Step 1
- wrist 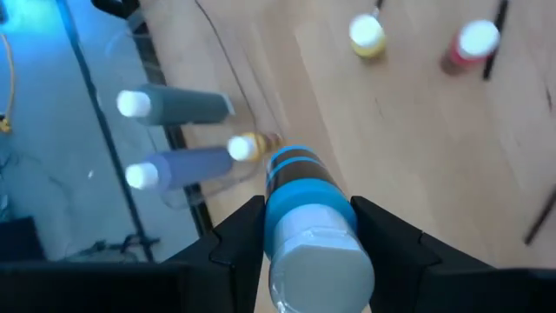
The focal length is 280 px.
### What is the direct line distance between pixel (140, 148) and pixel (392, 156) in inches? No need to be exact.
64

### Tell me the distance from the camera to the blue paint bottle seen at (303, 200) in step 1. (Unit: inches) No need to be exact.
3

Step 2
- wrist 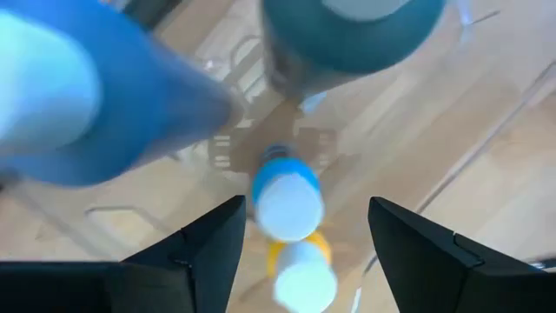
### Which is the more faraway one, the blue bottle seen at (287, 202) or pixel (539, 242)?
pixel (539, 242)

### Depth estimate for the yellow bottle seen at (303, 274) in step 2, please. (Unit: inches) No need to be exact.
5

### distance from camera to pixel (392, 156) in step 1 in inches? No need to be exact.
14

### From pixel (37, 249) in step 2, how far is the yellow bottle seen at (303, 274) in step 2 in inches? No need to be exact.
9

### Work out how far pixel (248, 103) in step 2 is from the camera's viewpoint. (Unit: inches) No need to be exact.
8

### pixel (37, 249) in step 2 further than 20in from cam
Nope

